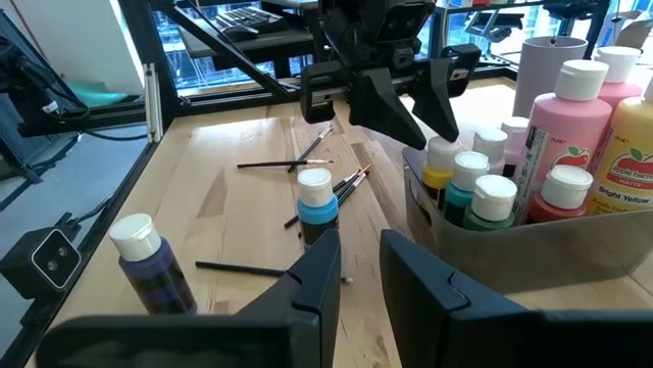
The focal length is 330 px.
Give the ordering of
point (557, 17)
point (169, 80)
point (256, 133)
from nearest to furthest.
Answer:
point (256, 133), point (169, 80), point (557, 17)

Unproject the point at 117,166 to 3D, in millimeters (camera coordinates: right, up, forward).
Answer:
(-1531, 129, 2326)

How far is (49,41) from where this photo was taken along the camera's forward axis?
2988 mm

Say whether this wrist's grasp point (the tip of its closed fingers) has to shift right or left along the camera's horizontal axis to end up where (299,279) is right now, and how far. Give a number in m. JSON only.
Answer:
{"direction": "left", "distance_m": 0.018}

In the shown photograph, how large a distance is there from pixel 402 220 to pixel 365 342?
0.149 metres

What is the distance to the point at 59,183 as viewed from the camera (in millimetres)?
2165

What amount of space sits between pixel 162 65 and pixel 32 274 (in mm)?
456

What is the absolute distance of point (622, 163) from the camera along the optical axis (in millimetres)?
240

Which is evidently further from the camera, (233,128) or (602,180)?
(233,128)

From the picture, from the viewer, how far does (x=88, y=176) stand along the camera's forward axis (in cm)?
222.2

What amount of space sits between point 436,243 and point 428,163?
7.5cm

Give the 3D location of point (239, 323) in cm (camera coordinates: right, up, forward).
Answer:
(-1.0, -1.4, 3.4)

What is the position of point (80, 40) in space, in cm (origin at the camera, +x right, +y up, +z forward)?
(-235.2, 133.5, 303.2)

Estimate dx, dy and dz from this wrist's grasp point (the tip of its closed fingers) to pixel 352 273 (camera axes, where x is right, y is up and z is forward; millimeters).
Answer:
(8, -64, 196)

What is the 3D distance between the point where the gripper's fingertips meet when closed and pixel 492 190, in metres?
0.157

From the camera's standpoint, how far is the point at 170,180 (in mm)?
465

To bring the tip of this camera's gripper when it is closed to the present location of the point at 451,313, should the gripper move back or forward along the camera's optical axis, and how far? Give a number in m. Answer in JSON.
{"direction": "back", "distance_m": 0.052}

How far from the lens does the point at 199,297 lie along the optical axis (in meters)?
0.293

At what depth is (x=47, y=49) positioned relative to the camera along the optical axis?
301.6cm

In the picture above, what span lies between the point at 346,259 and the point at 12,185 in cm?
282.7

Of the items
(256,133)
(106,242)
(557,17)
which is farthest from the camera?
(557,17)

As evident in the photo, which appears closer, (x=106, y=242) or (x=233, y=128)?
(x=106, y=242)

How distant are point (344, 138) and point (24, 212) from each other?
229.3 centimetres

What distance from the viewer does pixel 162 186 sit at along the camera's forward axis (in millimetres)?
453

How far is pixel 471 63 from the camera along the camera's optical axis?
1.096 feet

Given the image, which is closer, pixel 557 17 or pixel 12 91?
pixel 12 91

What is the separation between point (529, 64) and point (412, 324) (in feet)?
1.663
